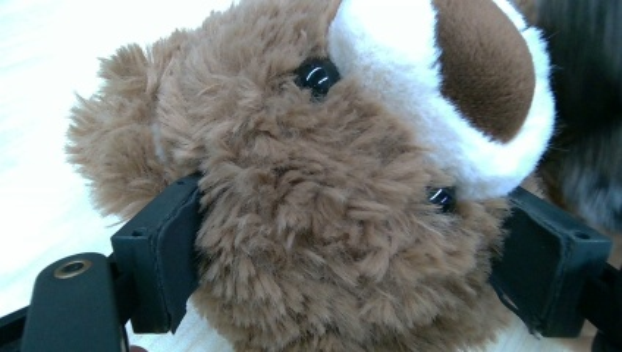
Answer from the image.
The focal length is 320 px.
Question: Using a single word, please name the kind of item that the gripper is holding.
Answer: Plush

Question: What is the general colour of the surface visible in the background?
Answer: Whitish, very pale

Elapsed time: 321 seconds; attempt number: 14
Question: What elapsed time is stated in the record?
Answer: 321 seconds

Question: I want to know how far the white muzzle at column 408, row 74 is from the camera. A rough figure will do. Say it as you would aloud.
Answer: Sixty-eight millimetres

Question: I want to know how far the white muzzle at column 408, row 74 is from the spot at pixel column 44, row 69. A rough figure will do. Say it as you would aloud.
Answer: Two hundred twenty-three millimetres

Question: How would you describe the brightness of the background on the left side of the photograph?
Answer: The background on the left side is very bright and appears nearly washed out.

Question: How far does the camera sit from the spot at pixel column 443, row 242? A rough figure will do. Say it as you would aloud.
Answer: Seventy-one millimetres

